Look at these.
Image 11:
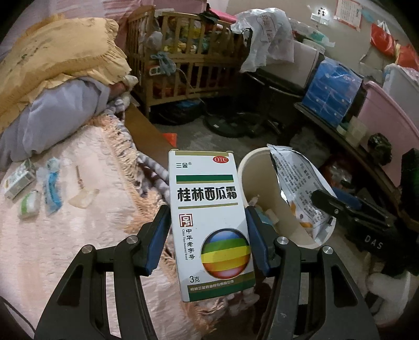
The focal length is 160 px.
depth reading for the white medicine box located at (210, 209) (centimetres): 10.1
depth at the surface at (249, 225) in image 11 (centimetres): 10.0
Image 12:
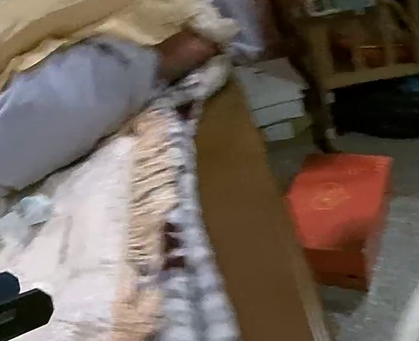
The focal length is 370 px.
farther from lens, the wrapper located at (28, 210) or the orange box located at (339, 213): orange box
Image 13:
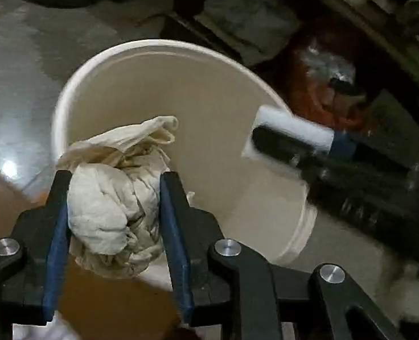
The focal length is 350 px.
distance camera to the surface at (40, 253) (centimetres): 7.9
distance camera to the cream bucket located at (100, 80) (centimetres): 31.4
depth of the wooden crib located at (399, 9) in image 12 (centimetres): 81.7
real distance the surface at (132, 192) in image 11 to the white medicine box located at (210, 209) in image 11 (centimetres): 17.9
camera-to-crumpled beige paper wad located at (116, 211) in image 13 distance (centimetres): 11.1
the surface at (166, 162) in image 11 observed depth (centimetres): 30.1
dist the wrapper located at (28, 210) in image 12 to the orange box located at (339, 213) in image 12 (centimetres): 57.5
